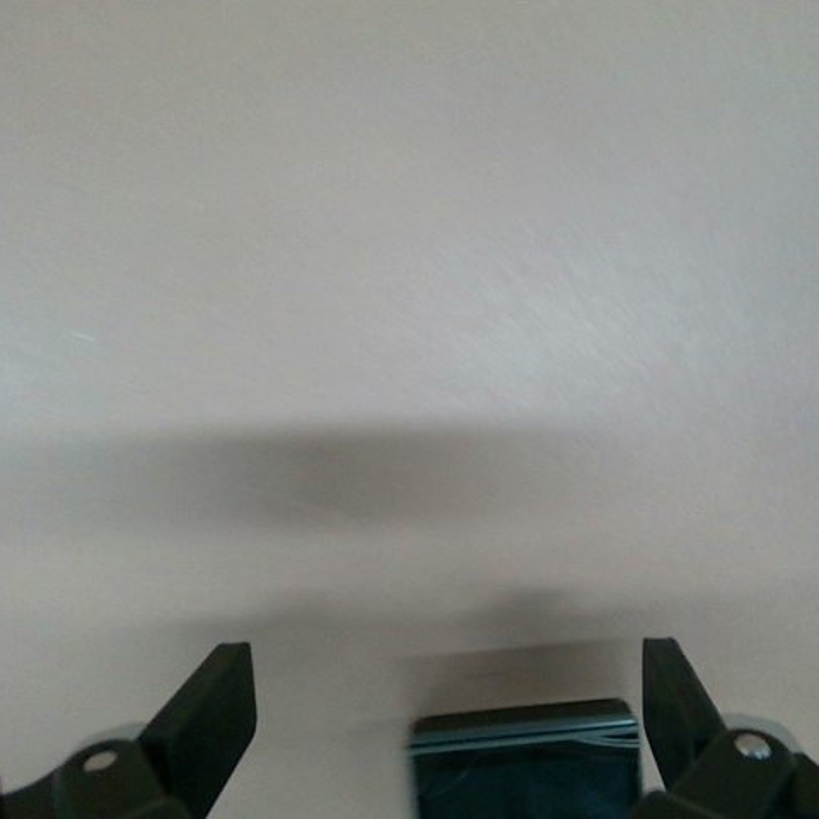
| shift to point the gripper at the black phone (centimeters; count right and down as positive) | [2.1, 4.3] |
| the black phone distance along gripper axis (centimeters) | 1.9 |
